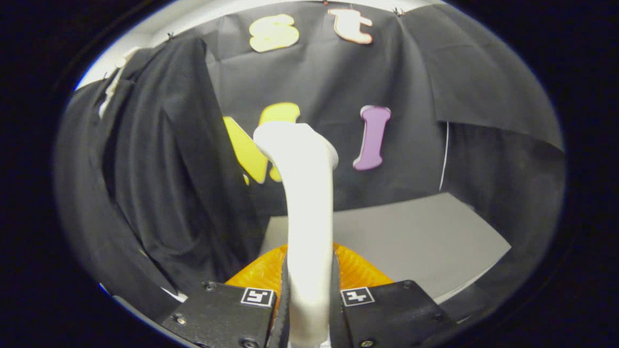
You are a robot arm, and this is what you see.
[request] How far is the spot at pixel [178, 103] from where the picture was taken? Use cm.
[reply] Roughly 15.3 cm.
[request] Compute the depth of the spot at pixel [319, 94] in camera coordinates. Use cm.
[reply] Roughly 58.1 cm.
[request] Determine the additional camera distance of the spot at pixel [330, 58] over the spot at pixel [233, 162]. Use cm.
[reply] Roughly 28.7 cm.
